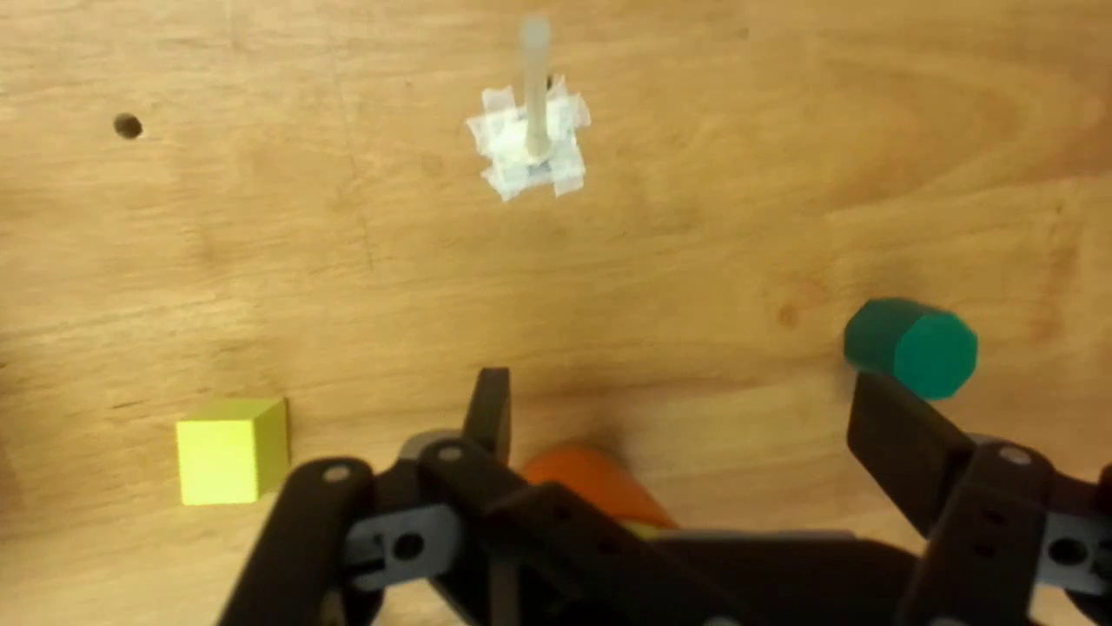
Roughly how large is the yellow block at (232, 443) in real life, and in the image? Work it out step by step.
Actual size ≈ 4.2 cm
Edge pixels: (230, 399), (235, 503)
Size in the image = sqrt((235 - 230)^2 + (503 - 399)^2) = 104 px
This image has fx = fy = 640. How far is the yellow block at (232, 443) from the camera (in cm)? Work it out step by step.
Depth = focal length * actual size / size in the image = 640 * 4.2 / 104 = 25.8 cm
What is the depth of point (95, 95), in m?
0.240
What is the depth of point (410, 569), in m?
0.114
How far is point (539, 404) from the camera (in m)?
0.290
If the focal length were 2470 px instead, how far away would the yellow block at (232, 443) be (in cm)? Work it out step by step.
Depth = focal length * actual size / size in the image = 2470 * 4.2 / 104 = 99.8 cm
